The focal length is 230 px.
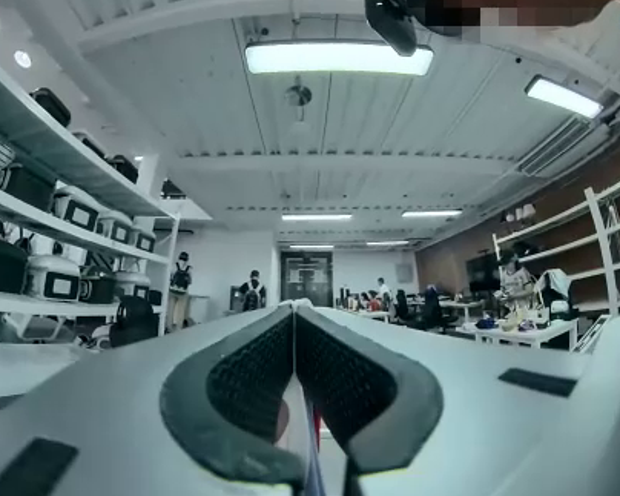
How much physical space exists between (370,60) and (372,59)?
0.02 m

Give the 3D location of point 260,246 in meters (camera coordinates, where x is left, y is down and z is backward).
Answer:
(1.221, -0.020, -5.648)

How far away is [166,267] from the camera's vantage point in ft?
6.40

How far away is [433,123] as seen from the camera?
2.25m

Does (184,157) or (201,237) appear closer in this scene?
(184,157)

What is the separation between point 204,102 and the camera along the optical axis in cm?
185.0

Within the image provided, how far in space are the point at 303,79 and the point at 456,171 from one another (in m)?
2.60

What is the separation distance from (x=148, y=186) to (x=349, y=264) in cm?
536.6

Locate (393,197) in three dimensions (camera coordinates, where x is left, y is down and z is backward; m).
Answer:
(-1.644, -0.946, -4.331)

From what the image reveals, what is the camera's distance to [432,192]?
4134mm

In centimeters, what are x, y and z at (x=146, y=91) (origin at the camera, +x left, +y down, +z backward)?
(160.1, -146.0, -159.8)

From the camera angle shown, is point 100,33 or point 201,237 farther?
point 201,237

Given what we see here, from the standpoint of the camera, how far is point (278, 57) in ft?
3.62

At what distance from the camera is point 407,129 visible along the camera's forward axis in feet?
7.80

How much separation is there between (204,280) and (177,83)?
15.323ft

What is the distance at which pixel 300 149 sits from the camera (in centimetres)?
268.0

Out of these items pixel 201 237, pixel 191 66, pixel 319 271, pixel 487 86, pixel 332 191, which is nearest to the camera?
pixel 191 66

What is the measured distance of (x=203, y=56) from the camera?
133.6 centimetres

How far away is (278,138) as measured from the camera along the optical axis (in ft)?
8.26

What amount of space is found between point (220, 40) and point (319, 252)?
5.68 meters

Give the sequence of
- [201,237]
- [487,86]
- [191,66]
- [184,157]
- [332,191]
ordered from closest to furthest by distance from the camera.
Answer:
[191,66] < [487,86] < [184,157] < [332,191] < [201,237]

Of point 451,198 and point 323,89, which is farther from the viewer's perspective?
point 451,198

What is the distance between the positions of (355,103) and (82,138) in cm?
232.3
